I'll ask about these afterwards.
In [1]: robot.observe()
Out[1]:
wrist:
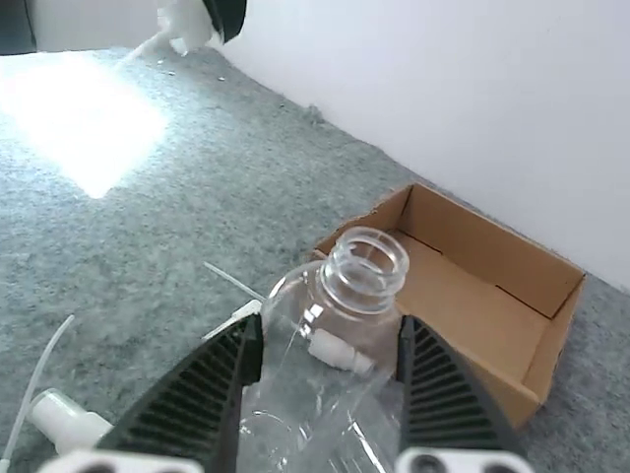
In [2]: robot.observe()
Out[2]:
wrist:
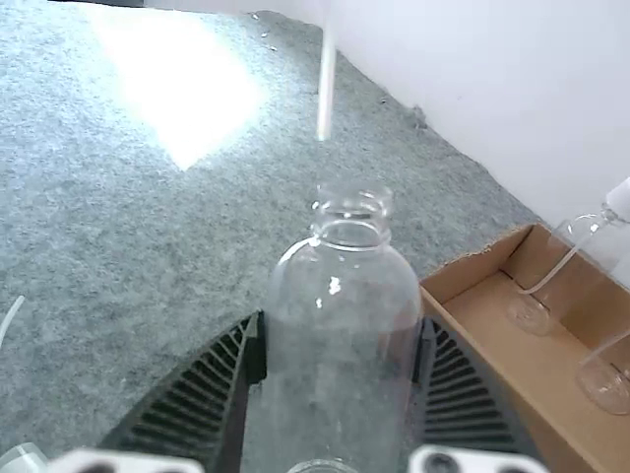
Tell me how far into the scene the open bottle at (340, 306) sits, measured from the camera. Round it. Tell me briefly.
11 centimetres, roughly.
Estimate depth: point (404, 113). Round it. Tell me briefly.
49 centimetres.
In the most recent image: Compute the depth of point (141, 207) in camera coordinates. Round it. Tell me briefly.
28 centimetres.
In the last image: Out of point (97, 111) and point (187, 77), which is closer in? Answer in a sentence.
The closer one is point (97, 111).
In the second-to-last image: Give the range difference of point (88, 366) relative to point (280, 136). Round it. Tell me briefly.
About -24 centimetres.
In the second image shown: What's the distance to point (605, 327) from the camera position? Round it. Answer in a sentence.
I'd estimate 30 centimetres.
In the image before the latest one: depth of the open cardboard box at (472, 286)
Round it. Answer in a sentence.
The camera is 36 centimetres from the open cardboard box at (472, 286).
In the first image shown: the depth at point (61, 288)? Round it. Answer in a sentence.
The depth is 28 centimetres.
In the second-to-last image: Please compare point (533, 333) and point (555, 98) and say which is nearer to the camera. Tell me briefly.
Closer: point (533, 333)
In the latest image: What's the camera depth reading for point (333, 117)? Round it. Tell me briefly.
Close to 43 centimetres.
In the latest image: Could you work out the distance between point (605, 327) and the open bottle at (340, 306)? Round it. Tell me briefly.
Just about 27 centimetres.
